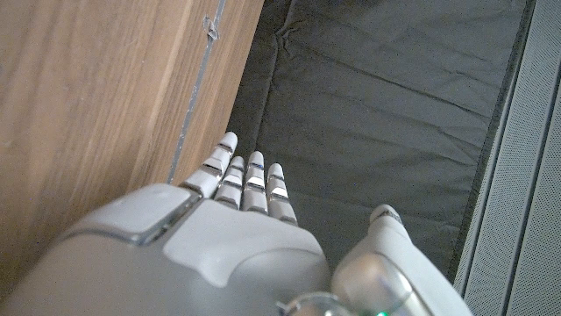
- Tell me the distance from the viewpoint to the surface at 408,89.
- About 62.6 cm.
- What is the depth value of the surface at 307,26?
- About 57.6 cm.
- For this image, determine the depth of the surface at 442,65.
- About 63.8 cm.
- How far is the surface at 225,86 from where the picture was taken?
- About 42.7 cm.
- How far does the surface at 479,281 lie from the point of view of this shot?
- About 114.3 cm.
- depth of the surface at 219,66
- About 35.7 cm.
